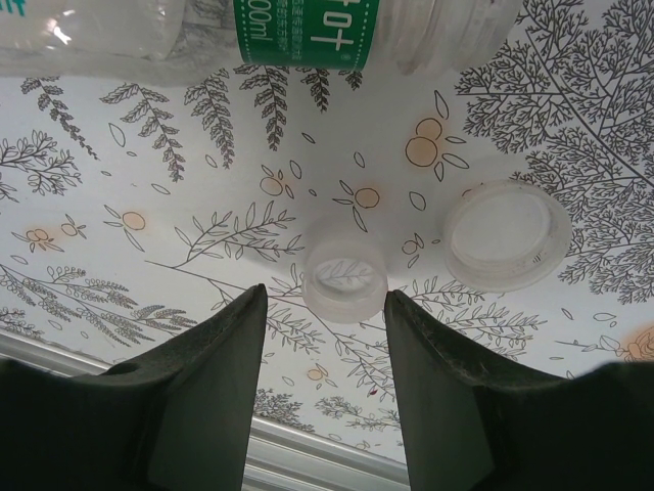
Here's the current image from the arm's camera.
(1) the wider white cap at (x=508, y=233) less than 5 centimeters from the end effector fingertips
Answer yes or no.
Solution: No
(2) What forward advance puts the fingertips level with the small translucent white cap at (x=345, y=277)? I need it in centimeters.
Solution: 1.1 centimeters
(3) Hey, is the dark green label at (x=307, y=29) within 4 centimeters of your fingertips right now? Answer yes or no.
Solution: No
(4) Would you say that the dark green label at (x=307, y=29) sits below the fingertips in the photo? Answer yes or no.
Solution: No
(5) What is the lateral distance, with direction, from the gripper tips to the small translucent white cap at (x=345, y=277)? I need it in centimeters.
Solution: 0.8 centimeters right
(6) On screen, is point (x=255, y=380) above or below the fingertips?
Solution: Below
